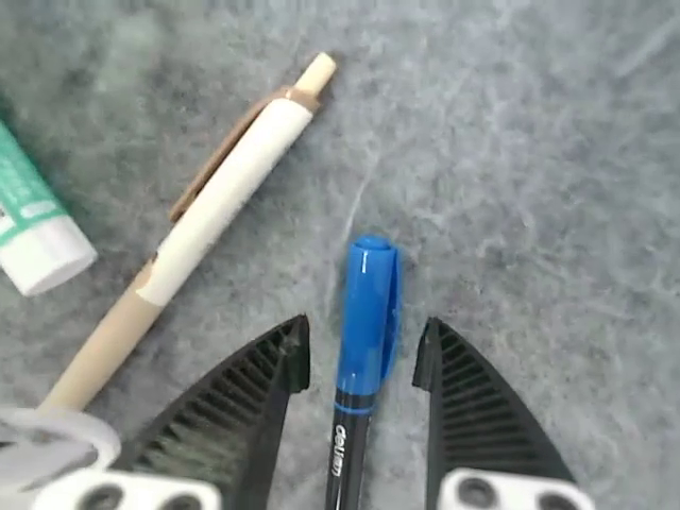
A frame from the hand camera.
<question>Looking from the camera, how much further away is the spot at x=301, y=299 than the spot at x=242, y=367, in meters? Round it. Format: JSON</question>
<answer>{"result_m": 0.02}</answer>
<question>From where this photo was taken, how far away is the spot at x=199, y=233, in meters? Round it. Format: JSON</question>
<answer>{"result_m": 0.12}</answer>
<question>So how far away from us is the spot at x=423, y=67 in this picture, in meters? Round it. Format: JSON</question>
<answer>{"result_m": 0.12}</answer>
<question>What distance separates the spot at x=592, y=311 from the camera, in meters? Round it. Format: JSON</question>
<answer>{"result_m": 0.13}</answer>
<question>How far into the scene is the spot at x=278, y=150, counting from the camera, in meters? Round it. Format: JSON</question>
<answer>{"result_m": 0.12}</answer>
